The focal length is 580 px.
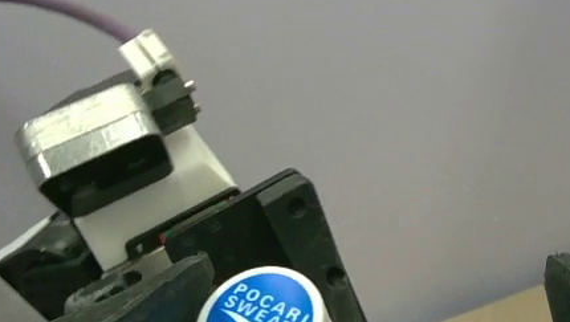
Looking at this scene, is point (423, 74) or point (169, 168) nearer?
point (169, 168)

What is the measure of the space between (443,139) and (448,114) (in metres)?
0.037

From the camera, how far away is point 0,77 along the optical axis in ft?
2.171

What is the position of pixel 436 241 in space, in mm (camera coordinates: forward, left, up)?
(823, -221, -118)

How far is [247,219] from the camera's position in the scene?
24.2 centimetres

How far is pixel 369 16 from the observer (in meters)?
0.663

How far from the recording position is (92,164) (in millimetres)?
209

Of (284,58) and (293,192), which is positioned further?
(284,58)

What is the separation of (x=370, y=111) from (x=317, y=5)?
0.495 feet

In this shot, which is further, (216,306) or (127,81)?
(127,81)

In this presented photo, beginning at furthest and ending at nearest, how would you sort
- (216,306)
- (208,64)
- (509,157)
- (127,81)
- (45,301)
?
(509,157) → (208,64) → (45,301) → (127,81) → (216,306)

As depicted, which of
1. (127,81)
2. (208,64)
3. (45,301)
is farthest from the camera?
(208,64)

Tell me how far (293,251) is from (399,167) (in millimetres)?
547

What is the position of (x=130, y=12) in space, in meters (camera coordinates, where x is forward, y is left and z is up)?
(0.640, 0.161, 0.159)

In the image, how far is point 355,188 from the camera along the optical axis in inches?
30.26

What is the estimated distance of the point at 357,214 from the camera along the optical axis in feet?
2.582

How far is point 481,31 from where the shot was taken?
26.87 inches

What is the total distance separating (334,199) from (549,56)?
0.343 m

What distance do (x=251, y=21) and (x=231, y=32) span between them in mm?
25

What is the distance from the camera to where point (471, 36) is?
2.248 ft

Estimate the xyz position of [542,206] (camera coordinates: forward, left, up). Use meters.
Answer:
(0.815, -0.384, -0.069)

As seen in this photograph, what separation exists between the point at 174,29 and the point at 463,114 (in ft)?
1.220

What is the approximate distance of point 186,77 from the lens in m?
0.679
